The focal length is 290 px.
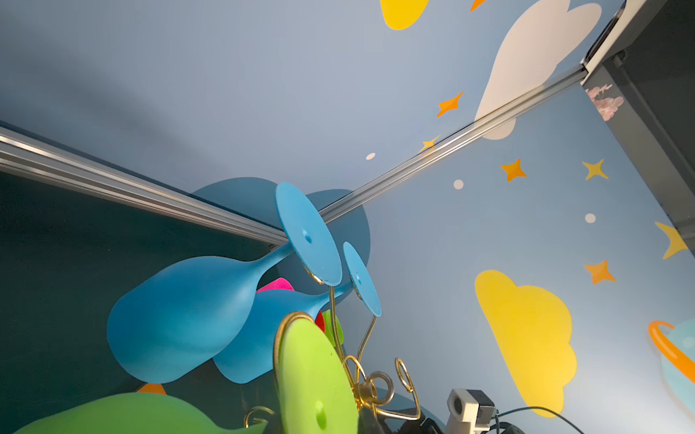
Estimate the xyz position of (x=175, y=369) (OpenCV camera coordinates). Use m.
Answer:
(-0.130, 0.107, 0.197)

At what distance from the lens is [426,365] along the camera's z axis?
787 mm

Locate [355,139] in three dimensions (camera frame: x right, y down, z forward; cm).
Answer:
(1.1, -14.7, 64.9)

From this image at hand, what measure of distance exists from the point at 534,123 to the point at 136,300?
935mm

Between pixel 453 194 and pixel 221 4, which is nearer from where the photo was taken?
pixel 221 4

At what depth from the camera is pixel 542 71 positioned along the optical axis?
2.476 ft

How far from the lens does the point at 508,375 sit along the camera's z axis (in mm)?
737

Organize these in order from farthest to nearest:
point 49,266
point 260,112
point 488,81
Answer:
point 488,81
point 260,112
point 49,266

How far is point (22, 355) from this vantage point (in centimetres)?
25.6

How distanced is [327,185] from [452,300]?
446mm

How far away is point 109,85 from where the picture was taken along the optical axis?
0.314 meters

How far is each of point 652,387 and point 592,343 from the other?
131mm

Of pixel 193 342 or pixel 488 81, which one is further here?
pixel 488 81

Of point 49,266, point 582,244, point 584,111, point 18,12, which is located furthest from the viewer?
point 584,111

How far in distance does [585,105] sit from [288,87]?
2.502 ft

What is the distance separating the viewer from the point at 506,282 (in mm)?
779

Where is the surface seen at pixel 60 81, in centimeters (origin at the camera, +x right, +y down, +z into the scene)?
(-29.0, -12.6, 28.7)

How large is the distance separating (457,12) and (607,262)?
64.3 cm

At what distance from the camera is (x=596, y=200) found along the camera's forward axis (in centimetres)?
76.8

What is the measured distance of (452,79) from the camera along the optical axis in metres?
0.615

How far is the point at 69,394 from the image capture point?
0.897ft

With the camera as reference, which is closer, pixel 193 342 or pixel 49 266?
pixel 193 342

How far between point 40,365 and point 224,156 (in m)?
0.356
